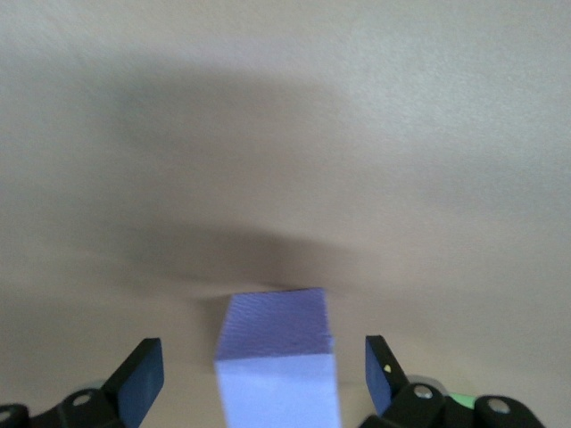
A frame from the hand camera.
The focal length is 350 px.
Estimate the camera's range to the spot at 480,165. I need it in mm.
~190 mm
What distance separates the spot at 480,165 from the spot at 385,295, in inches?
~3.7 in
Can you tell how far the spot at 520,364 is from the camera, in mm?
~233 mm
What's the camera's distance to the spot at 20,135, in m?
~0.189 m
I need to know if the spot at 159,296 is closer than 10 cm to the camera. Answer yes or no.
no
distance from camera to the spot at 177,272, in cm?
~21.6 cm
